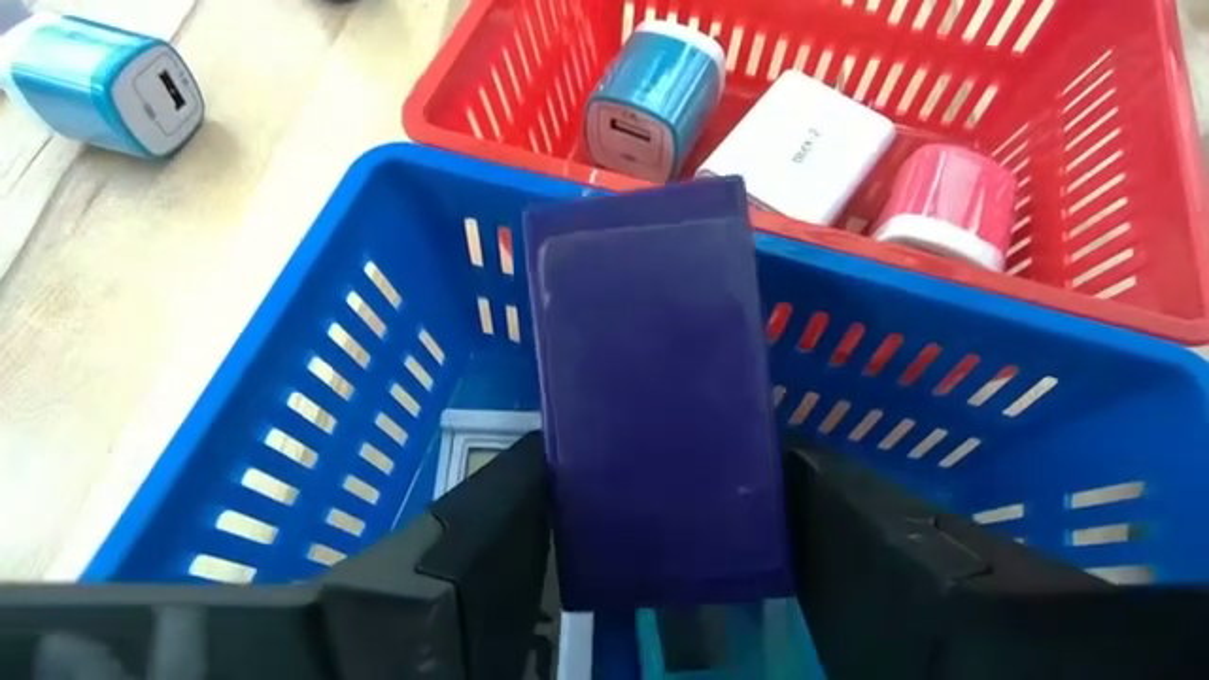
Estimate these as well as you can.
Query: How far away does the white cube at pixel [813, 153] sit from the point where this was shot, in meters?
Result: 0.156 m.
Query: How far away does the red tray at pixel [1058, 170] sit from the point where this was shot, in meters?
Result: 0.151 m.
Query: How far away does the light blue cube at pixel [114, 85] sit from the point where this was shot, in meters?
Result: 0.161 m.
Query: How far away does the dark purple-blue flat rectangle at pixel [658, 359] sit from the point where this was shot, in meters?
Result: 0.088 m.
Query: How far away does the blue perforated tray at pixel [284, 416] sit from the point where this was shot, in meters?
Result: 0.101 m.
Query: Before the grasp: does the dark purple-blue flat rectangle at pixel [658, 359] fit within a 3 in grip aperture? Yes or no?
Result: Yes.
